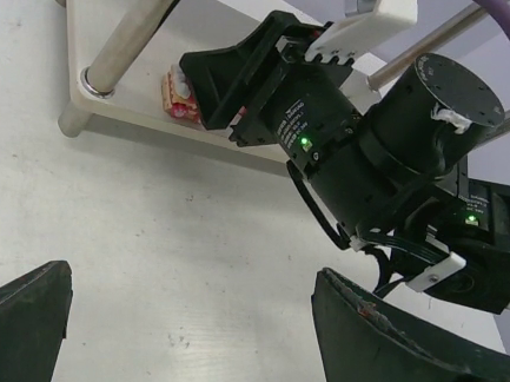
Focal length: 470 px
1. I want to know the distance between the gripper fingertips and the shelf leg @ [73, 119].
30.0 centimetres
